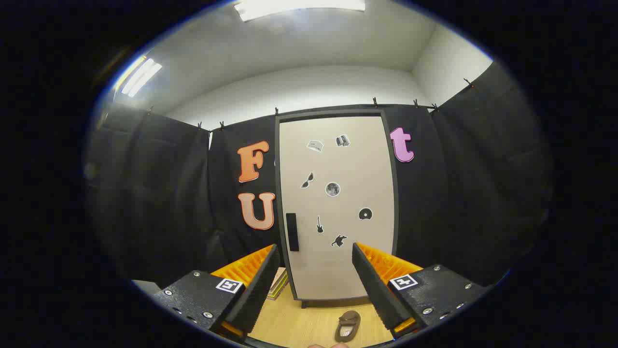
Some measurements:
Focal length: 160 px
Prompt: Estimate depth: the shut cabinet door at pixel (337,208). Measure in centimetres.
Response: 44.5 centimetres.

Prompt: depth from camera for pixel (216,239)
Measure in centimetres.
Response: 94.6 centimetres.

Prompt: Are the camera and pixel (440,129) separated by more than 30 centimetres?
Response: Yes.

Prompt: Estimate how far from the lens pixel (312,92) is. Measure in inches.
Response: 48.9 inches.

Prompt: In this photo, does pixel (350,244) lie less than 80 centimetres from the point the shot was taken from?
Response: Yes.

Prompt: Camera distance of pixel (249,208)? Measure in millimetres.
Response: 1009 millimetres.

